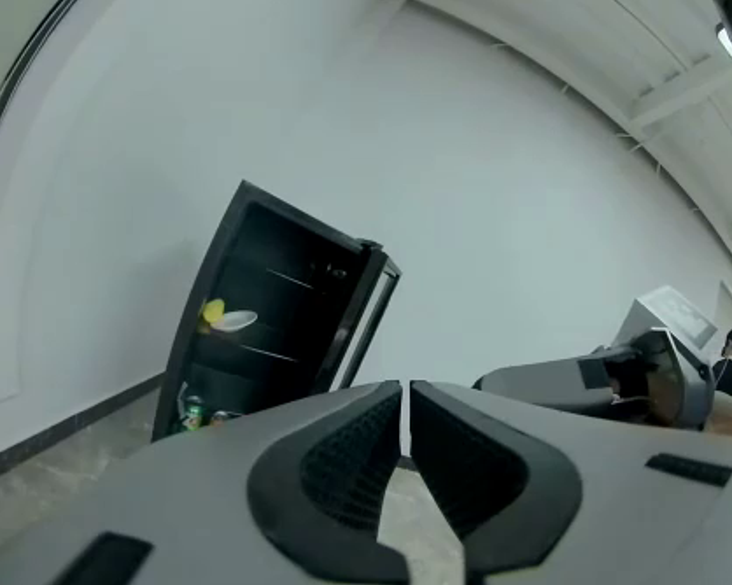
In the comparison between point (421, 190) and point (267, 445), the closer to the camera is point (267, 445).
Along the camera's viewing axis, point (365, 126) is 4.3 ft out.
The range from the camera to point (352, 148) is 4.3 ft.
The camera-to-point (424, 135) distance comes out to 4.3 ft.
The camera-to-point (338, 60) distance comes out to 4.1 ft.
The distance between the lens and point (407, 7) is 4.0 ft.
